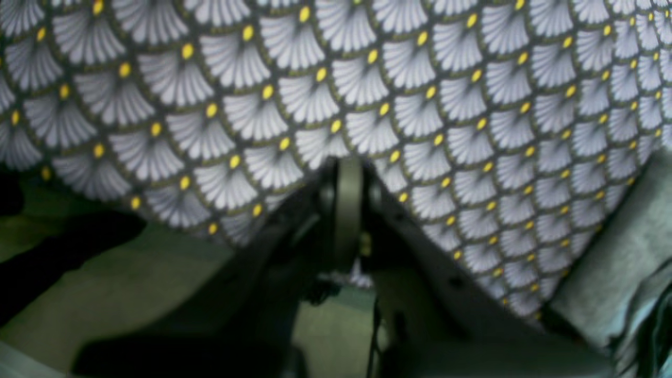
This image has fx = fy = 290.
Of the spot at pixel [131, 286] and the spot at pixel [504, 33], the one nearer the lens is the spot at pixel [504, 33].
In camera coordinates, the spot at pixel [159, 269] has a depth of 101.5 centimetres.
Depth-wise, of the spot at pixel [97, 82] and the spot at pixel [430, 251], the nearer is the spot at pixel [430, 251].
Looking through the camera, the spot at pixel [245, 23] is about 13.3 centimetres away.
